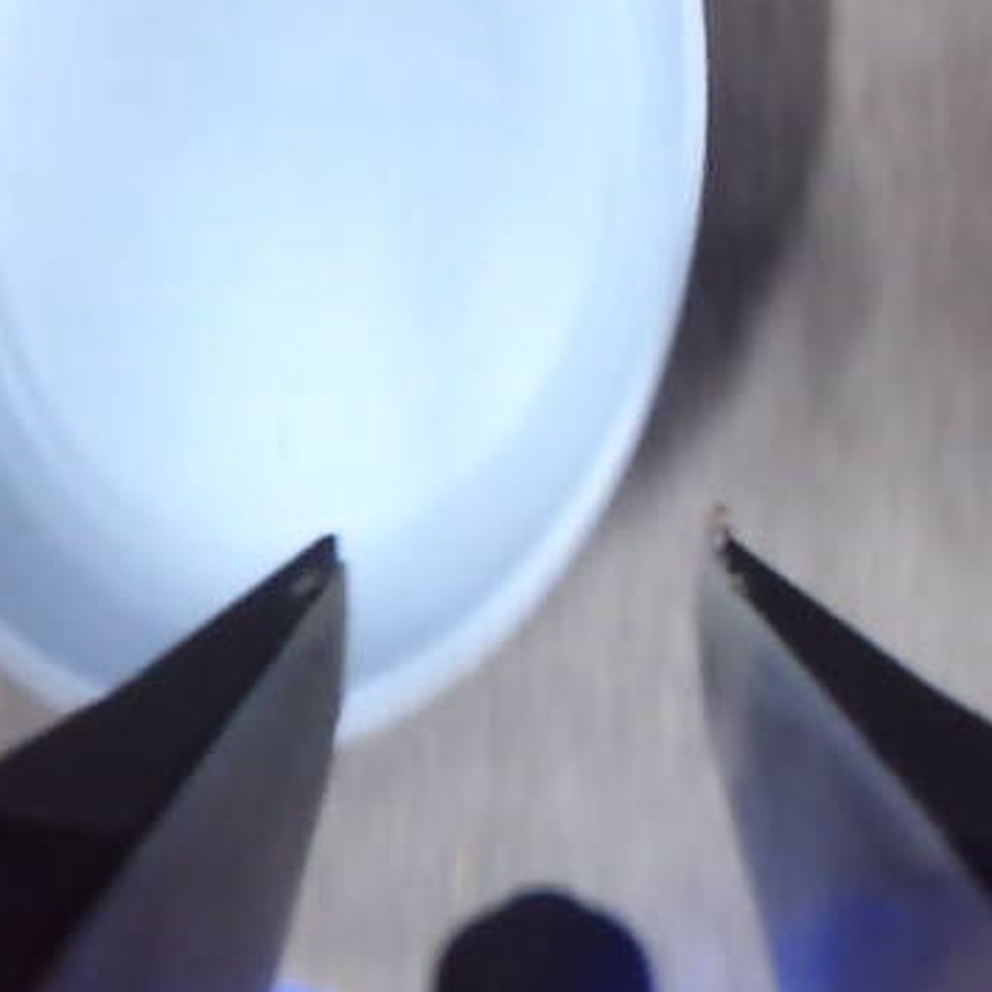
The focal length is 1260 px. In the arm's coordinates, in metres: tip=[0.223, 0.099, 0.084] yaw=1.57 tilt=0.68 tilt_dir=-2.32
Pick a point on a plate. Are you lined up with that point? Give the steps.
Plate: pixel (262, 119)
Going straight down, the gripper lands at: (782, 560)
Offset right in the image: about -0.096 m
Offset up in the image: about 0.075 m
Image right, in the arm's axes = (cos(yaw), sin(yaw)) = (cos(1.57), sin(1.57)) = (0.001, 1.000)
Image up, in the arm's axes = (-sin(yaw), cos(yaw)) = (-1.000, 0.001)
Move = offset right * image right + offset up * image up = -0.096 * (0.001, 1.000) + 0.075 * (-1.000, 0.001) = (-0.075, -0.096) m
New position = tip + move = (0.223, 0.099) + (-0.075, -0.096) = (0.148, 0.003) m
Distance to move = sqrt((-0.075)^2 + (-0.096)^2) = 0.122 m
Lined up (within 0.02 m)? 0.122 >= 0.02, so no
